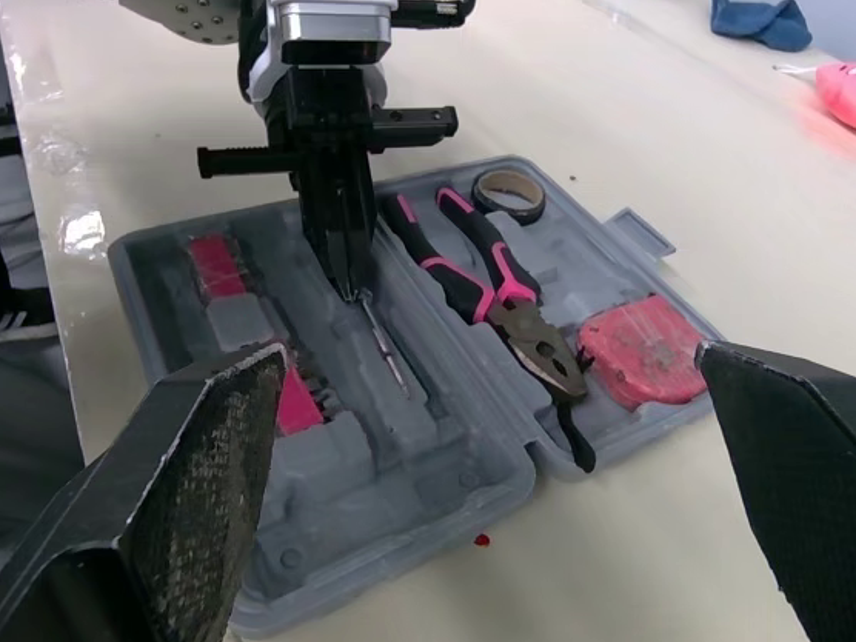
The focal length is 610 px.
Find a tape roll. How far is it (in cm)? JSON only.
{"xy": [493, 188], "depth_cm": 36.1}
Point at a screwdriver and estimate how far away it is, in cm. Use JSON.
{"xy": [364, 294], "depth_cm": 28.9}
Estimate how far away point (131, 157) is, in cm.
37.1
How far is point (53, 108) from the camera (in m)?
0.40
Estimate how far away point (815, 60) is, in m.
0.63
